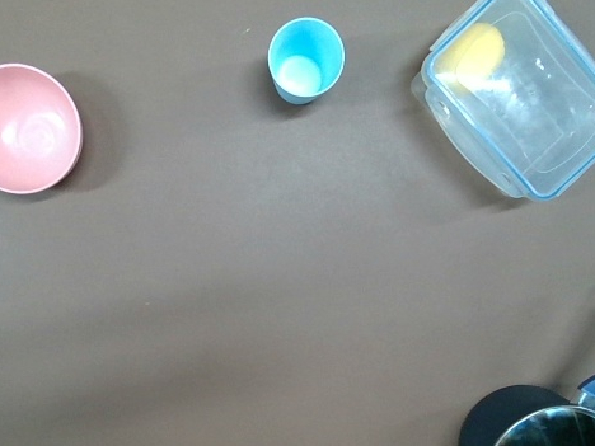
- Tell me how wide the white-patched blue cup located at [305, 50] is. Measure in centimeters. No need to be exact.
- 8 cm or so.
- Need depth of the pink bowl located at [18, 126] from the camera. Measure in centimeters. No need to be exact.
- 56 cm from the camera.
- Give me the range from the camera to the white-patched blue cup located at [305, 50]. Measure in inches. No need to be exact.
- About 22 in.
